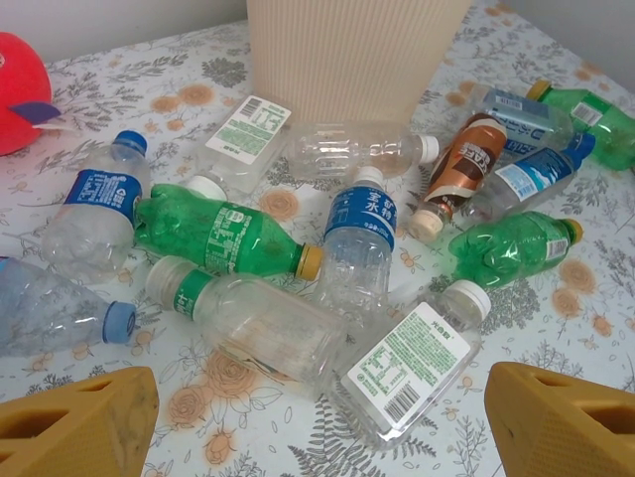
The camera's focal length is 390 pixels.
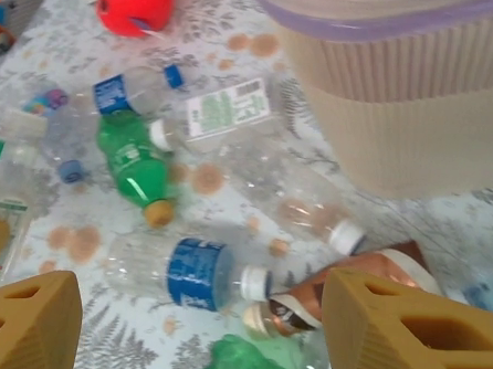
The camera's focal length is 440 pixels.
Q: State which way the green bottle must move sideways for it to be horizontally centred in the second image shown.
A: right
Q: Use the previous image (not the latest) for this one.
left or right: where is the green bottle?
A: right
